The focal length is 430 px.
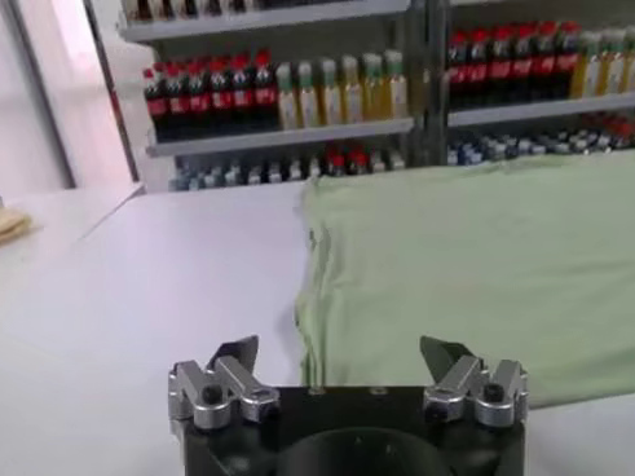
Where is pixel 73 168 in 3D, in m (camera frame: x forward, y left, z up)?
(2.098, 1.214, 0.343)

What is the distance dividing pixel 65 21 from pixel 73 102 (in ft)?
1.15

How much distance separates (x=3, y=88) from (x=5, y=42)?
193 millimetres

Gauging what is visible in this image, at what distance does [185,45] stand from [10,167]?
1271 millimetres

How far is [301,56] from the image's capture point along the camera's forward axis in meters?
1.28

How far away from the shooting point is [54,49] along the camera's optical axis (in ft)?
6.25

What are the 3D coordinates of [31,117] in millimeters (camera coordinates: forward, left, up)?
(1932, 1310, 553)

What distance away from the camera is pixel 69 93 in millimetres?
1994

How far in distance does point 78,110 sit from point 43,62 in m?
0.24

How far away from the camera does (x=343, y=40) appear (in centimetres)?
128.7

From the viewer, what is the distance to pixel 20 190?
1.96m

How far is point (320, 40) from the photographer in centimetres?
128.1

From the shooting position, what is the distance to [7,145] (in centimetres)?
190.4

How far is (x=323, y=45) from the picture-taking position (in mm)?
1283
